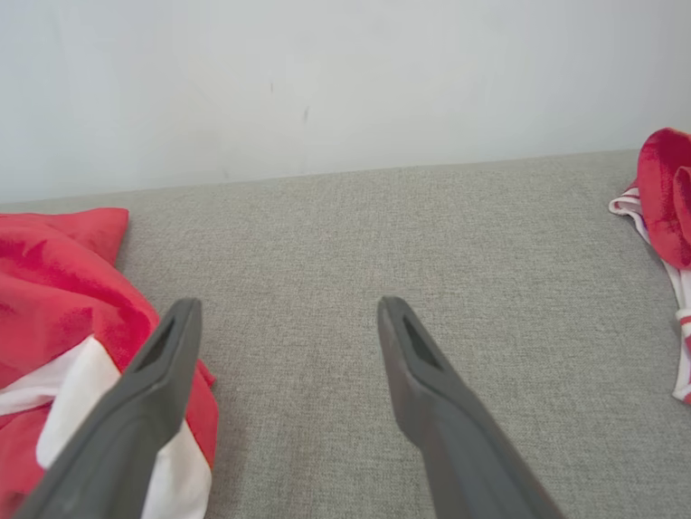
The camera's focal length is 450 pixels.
Given the spot at <212, 188> and the spot at <285, 135>, return the one farther from the camera.
Options: the spot at <285, 135> | the spot at <212, 188>

the spot at <285, 135>

Which one's nearer, the spot at <537, 144> or the spot at <548, 336>?
Options: the spot at <537, 144> | the spot at <548, 336>

the spot at <548, 336>

Which one is deeper in the image, the spot at <91, 45> or the spot at <284, 328>?
Options: the spot at <91, 45> | the spot at <284, 328>

the spot at <91, 45>

What distance separates the spot at <106, 42> from the camera?
Options: 46.1 cm | 23.8 cm

46.1 cm

Determine the distance from the spot at <548, 336> to the spot at <212, 188>.
Options: 62.4 cm | 133.4 cm | 29.2 cm | 13.6 cm

29.2 cm

